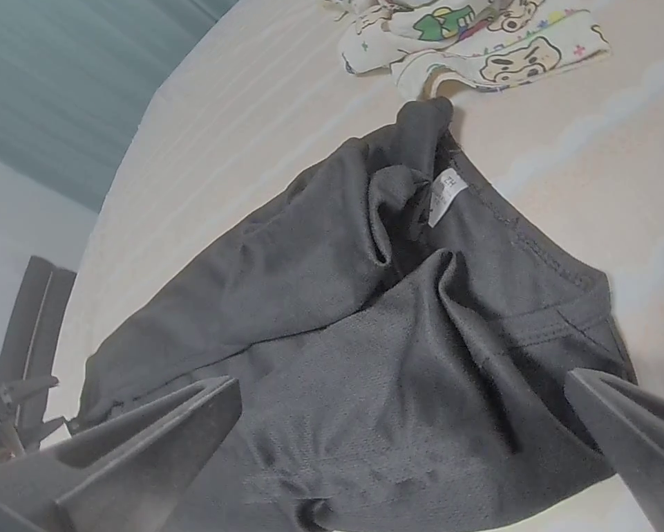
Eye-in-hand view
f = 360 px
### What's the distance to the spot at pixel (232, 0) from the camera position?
1314 mm

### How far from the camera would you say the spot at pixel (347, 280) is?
176 mm

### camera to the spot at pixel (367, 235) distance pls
173 mm

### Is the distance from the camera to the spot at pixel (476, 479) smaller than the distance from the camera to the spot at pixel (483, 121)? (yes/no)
yes

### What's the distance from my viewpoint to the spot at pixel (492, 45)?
194 mm

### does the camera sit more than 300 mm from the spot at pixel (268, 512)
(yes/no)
no

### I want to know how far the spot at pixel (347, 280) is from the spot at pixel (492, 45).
183 mm

